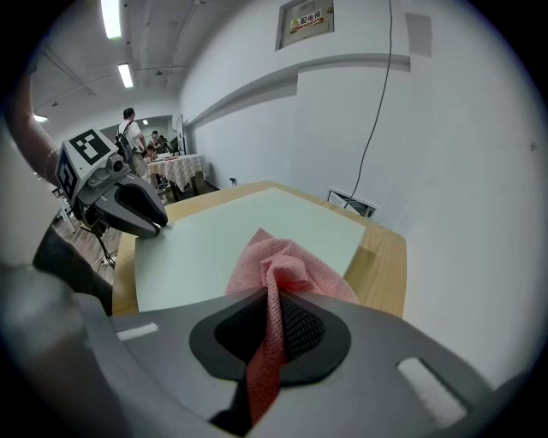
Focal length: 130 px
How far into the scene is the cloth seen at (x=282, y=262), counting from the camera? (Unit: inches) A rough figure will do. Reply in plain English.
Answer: Relative to the camera, the cloth seen at (x=282, y=262) sits at a depth of 5 inches.
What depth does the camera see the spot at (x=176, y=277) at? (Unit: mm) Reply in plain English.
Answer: In camera coordinates, the spot at (x=176, y=277) has a depth of 113 millimeters.
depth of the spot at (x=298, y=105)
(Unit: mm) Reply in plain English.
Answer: From where the picture was taken, the spot at (x=298, y=105) is about 658 millimeters away.
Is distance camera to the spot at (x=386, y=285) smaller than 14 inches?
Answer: Yes
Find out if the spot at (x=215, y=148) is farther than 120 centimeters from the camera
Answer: Yes
